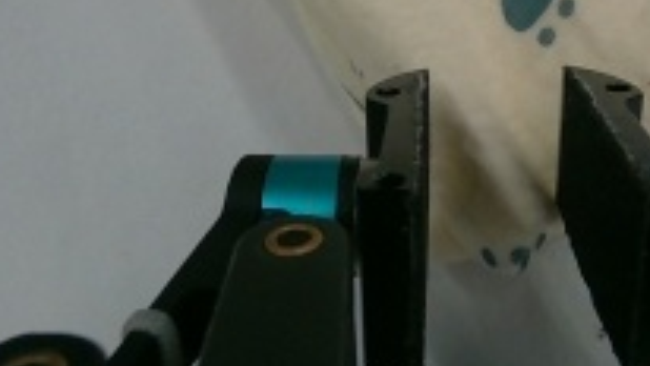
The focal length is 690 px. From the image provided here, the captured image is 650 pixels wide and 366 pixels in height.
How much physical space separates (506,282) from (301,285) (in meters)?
0.061

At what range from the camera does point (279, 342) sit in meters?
0.058

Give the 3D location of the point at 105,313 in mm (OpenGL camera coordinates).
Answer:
(-41, -25, -143)

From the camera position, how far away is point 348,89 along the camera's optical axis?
13.9cm

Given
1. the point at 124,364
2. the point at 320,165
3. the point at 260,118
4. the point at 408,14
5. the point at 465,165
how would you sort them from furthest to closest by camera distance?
the point at 260,118 → the point at 408,14 → the point at 465,165 → the point at 320,165 → the point at 124,364

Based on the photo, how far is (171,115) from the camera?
160 millimetres

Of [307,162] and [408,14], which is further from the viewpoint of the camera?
[408,14]

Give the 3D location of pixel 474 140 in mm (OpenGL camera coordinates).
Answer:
(24, 7, -109)

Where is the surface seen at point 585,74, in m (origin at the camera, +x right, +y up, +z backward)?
(0.036, 0.015, -0.091)

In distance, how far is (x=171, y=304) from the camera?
7.3cm

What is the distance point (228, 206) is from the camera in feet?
0.273

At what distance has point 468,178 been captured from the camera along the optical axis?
108 millimetres

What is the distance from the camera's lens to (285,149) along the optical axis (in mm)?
145

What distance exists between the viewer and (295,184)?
3.28 inches

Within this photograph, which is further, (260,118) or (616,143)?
(260,118)

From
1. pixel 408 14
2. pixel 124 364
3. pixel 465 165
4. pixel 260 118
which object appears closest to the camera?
pixel 124 364

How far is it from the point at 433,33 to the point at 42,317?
0.095 meters

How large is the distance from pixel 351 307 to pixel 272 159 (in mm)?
30

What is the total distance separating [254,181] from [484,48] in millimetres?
55

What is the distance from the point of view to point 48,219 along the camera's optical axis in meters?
0.160

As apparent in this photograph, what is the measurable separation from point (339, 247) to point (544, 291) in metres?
0.059

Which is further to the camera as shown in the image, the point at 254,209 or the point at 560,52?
the point at 560,52
